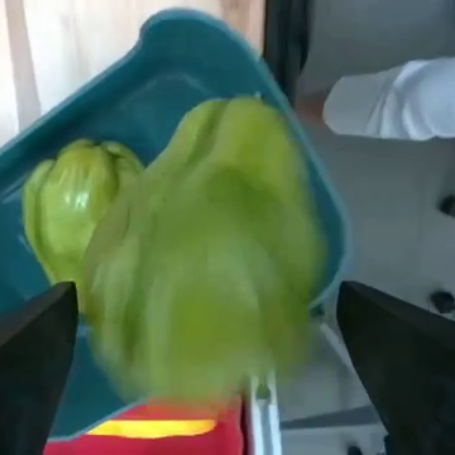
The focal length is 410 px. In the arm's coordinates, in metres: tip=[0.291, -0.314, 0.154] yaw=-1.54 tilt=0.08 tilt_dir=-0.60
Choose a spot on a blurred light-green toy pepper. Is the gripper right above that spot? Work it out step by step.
Blurred light-green toy pepper: at (204, 253)
Where the gripper would land: (208, 303)
Error right in the image ≈ -0.002 m
Error up in the image ≈ 0.014 m
Image right, in the arm's axes = (cos(yaw), sin(yaw)) = (cos(-1.54), sin(-1.54)) = (0.031, -1.000)
Image up, in the arm's axes = (-sin(yaw), cos(yaw)) = (1.000, 0.031)
Move = error right × image right + error up × image up = -0.002 × (0.031, -1.000) + 0.014 × (1.000, 0.031) = (0.014, 0.002) m
Goal = tip + move = (0.291, -0.314) + (0.014, 0.002) = (0.305, -0.312) m
Distance to move = √(0.014² + 0.002²) = 0.014 m
Lined up (within 0.02 m)? 0.014 < 0.02, so yes
